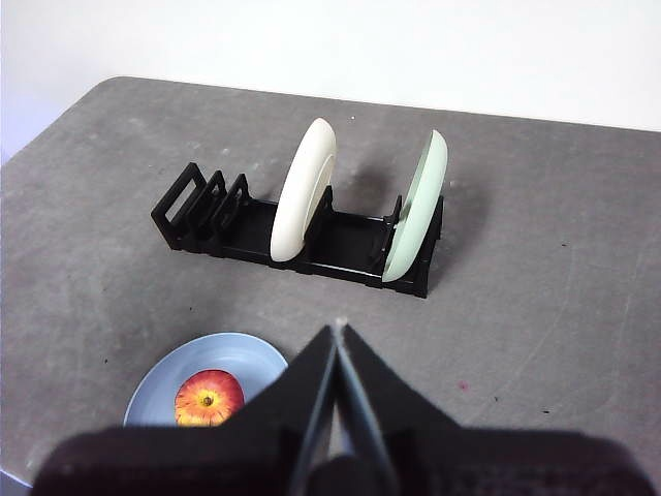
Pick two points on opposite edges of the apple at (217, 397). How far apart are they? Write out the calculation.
Real span: about 7.2 cm
Endpoints: (176, 397), (243, 397)
Span in pixels = 243 - 176 = 67 px
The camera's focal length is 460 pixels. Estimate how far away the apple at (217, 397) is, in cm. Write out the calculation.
Depth = focal length * real span / span in pixels = 460 * 7.2 / 67 = 49.4 cm
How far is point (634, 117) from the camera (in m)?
0.764
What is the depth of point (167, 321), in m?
0.637
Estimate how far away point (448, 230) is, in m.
0.683
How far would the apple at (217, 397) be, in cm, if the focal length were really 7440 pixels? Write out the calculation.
Depth = focal length * real span / span in pixels = 7440 * 7.2 / 67 = 799.5 cm
